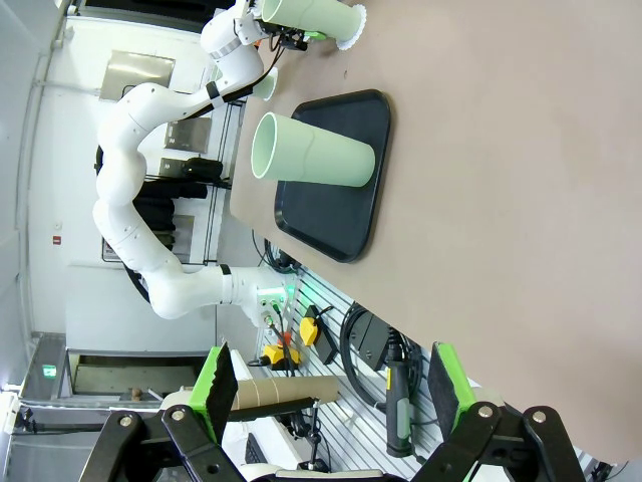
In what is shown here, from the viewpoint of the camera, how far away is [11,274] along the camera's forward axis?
113.24 inches

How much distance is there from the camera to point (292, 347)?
0.991 metres

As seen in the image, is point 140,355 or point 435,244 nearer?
point 435,244

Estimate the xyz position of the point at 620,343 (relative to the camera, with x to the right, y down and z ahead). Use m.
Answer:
(0.240, 0.074, 0.215)

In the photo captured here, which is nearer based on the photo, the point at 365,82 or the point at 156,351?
the point at 365,82

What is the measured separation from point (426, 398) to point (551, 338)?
35.3cm

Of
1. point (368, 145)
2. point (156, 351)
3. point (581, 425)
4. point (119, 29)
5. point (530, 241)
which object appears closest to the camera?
point (581, 425)

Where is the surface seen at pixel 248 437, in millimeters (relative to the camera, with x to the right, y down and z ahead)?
(-254, 636, 1126)

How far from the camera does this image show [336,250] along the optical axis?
0.579 m

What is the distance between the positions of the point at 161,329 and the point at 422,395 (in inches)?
181.19

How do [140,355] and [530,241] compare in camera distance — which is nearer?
[530,241]

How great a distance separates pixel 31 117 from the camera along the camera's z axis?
2.790 metres

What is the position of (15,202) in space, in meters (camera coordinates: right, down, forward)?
(-3.258, -0.527, 2.856)

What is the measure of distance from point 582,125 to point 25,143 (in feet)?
14.289

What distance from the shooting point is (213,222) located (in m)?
4.347

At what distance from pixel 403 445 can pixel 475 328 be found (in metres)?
0.329

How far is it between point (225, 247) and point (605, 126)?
14.094ft

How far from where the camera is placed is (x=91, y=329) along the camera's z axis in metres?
3.995

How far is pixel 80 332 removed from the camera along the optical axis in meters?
3.925

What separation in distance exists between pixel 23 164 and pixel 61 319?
2.010m

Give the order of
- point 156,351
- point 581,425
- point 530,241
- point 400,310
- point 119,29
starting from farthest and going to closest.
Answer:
point 156,351
point 119,29
point 400,310
point 530,241
point 581,425

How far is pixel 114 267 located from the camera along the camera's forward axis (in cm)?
394.0

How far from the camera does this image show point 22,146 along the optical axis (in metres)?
2.755
